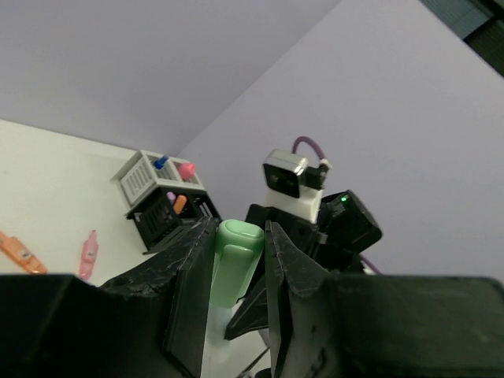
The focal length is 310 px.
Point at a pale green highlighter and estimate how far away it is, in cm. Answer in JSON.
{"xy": [239, 239], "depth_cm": 13.0}
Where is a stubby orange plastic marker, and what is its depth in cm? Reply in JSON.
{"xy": [11, 246], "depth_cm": 49.2}
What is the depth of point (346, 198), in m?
0.361
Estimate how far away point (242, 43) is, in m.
0.840
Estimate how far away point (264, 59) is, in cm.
93.6
